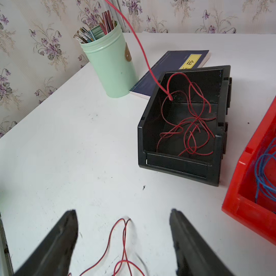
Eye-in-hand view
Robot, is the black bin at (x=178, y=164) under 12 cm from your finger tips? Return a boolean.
False
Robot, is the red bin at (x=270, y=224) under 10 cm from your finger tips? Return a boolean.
False
